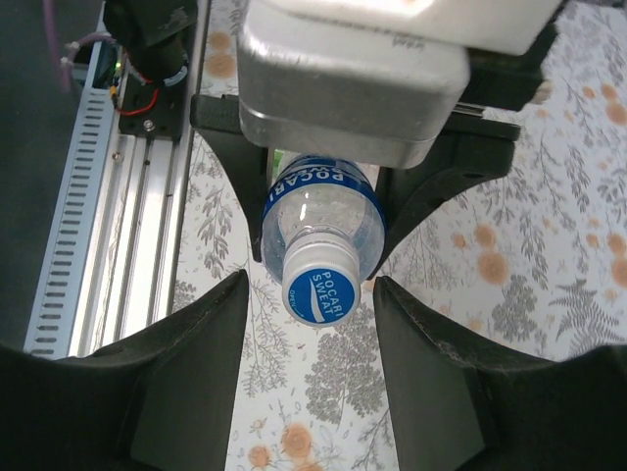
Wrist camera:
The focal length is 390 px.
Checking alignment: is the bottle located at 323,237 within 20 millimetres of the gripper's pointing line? Yes
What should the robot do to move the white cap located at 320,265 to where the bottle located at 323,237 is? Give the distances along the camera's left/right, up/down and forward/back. 1 millimetre to the right, 10 millimetres up, 18 millimetres forward
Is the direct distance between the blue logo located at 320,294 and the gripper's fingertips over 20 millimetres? No
